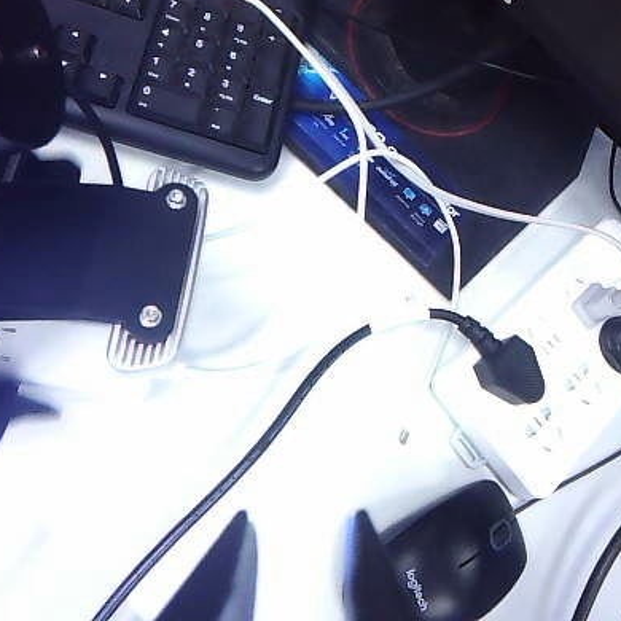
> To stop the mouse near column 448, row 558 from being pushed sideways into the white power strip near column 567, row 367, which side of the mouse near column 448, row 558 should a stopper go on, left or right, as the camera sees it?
right
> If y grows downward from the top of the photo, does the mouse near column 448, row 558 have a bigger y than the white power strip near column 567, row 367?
yes
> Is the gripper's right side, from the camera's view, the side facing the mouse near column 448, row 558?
yes
